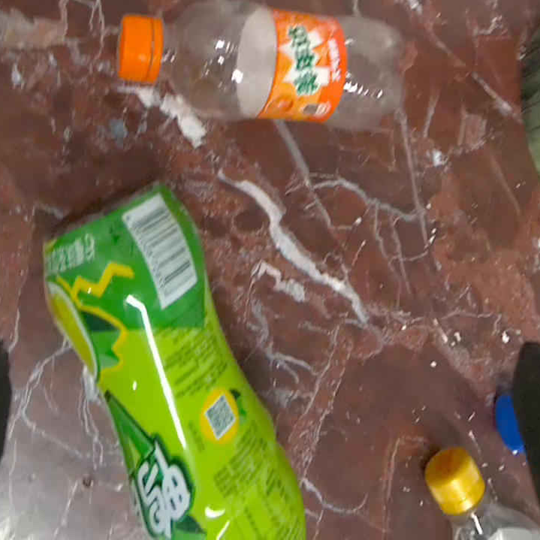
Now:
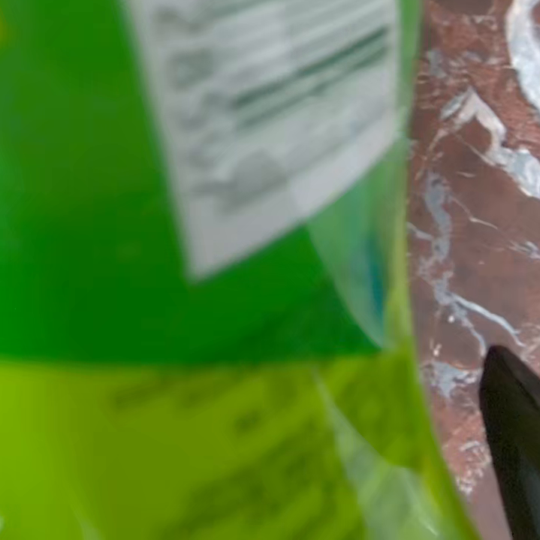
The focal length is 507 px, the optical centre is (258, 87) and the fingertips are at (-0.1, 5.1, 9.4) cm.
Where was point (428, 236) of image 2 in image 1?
[257, 328]
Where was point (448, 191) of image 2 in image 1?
[262, 305]
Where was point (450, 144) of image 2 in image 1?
[258, 285]
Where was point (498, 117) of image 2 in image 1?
[276, 269]
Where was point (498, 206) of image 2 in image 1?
[286, 308]
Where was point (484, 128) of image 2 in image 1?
[271, 275]
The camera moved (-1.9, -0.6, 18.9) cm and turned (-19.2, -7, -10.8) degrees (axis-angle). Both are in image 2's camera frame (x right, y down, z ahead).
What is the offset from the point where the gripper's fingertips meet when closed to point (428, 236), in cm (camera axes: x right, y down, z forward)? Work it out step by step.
Match in image 1: (257, 328)
Lens distortion: small
With the camera's turn undone = (257, 328) rotated by (19.2, 7, 10.8) degrees = (291, 145)
Parallax in x = 291 − 428 = -137 px
Pixels from centre = 291 − 258 = 33 px
Depth = (focal length × move right − pixels from centre × move ahead) / parallax = (507 × (-1.9) − 33 × 18.9) / (-137) = (-963.3 − 623.7) / (-137) = -1587 / (-137) = 11.6 cm
Right of the camera ≈ 3.9 cm
Down from the camera ≈ 3.2 cm
From the fingertips = (right, down, depth) − fingertips = (3.9, 3.2, 11.6) − (-0.1, 5.1, 9.4) = (4.0, -1.9, 2.2) cm
Would the fingertips close on that exact spot? no
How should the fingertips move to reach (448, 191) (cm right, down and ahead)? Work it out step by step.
Match in image 1: (262, 305)
Lens distortion: small
With the camera's turn undone = (262, 305) rotated by (19.2, 7, 10.8) degrees = (299, 127)
Parallax in x = 299 − 448 = -149 px
Pixels from centre = 299 − 258 = 41 px
Depth = (focal length × move right − pixels from centre × move ahead) / parallax = (507 × (-1.9) − 41 × 18.9) / (-149) = (-963.3 − 774.9) / (-149) = -1738.2 / (-149) = 11.7 cm
Right of the camera ≈ 4.4 cm
Down from the camera ≈ 2.2 cm
From the fingertips = (right, down, depth) − fingertips = (4.4, 2.2, 11.7) − (-0.1, 5.1, 9.4) = (4.5, -2.9, 2.3) cm
Would the fingertips close on that exact spot? no
